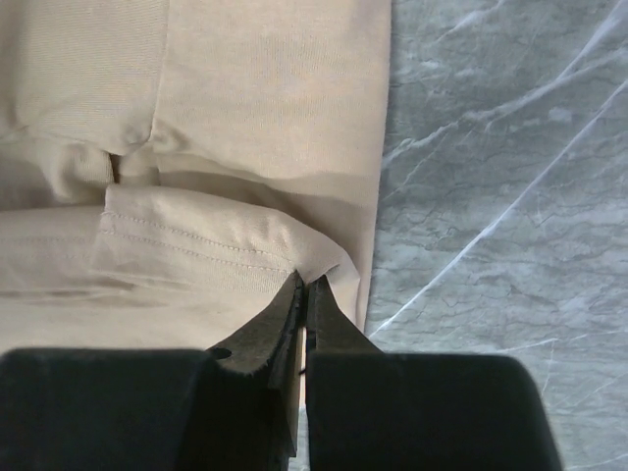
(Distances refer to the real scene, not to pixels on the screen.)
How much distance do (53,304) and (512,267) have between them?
8.49 inches

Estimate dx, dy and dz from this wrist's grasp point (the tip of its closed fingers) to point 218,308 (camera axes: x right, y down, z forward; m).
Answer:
(-0.041, 0.015, 0.021)

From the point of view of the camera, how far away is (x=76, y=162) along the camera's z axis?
150 millimetres

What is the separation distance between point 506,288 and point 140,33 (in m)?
0.192

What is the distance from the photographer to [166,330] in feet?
0.605

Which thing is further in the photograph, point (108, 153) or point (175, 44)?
point (108, 153)

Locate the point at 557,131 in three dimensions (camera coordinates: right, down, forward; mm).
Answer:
(89, -38, 145)

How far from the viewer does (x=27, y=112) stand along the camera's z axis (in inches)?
5.41

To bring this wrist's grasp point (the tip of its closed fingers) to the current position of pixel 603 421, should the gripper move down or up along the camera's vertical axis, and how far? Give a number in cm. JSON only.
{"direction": "down", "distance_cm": 11.0}

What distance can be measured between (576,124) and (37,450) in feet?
0.565

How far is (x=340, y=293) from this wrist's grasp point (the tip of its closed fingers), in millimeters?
26

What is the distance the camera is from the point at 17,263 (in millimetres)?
160

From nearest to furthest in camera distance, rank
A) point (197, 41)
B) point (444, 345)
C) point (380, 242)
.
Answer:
point (197, 41) → point (380, 242) → point (444, 345)

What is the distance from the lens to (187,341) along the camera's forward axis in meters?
0.188

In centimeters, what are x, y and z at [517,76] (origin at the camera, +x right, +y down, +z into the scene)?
(6.9, -5.5, 13.4)

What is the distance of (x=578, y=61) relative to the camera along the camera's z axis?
0.424 ft

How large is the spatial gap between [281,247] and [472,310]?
123 millimetres

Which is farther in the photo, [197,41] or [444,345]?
[444,345]

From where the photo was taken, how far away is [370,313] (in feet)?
0.713

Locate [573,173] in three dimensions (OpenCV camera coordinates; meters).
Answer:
(0.102, -0.024, 0.154)

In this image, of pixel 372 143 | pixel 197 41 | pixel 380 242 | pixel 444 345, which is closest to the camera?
pixel 197 41

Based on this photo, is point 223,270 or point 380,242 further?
point 380,242

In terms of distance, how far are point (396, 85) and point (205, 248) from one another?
0.310ft

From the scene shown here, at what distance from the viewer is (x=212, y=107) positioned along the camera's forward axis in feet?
0.446

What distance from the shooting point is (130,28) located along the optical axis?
122 mm

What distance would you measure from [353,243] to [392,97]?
6.3 centimetres

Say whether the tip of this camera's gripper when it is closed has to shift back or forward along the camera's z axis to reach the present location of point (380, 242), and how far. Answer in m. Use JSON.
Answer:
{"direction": "forward", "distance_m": 0.036}
